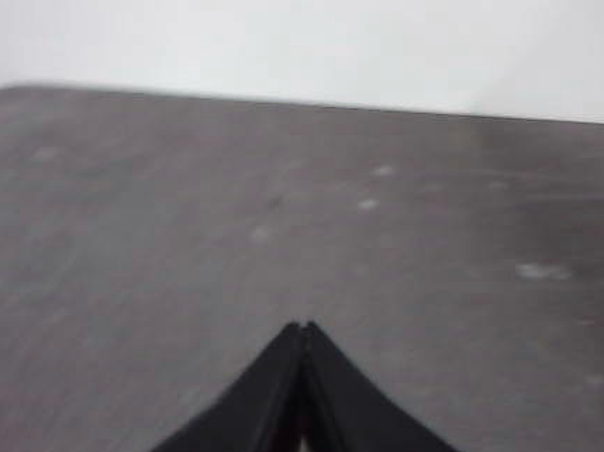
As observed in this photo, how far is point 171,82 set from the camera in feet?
2.458

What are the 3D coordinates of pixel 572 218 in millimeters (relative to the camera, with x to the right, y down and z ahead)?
(216, -6, 514)

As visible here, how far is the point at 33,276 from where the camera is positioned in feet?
1.311

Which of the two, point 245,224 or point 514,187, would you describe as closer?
point 245,224

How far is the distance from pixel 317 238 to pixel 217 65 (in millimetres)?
354

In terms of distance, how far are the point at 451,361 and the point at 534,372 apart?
4.4 centimetres

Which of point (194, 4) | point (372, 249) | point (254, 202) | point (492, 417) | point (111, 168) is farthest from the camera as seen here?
point (194, 4)

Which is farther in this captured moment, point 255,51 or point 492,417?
point 255,51

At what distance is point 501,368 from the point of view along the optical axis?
350 mm

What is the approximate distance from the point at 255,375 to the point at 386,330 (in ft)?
0.903

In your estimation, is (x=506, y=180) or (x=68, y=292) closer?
(x=68, y=292)

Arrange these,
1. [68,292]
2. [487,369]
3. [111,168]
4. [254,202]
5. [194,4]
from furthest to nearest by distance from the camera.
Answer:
[194,4] → [111,168] → [254,202] → [68,292] → [487,369]

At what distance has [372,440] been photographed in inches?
3.35

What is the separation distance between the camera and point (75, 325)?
0.360m

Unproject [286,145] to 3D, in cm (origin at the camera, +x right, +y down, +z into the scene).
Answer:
(-1.5, -7.8, 62.1)

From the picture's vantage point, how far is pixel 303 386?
0.111 m

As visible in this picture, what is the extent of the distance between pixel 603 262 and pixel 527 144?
0.234m

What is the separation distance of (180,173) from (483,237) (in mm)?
255

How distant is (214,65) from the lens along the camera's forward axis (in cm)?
73.7

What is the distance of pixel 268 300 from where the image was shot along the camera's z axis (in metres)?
0.391

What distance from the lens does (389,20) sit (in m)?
0.704

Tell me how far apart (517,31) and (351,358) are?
1.645ft

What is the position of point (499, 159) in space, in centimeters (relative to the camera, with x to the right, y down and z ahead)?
(19.0, -6.4, 61.8)
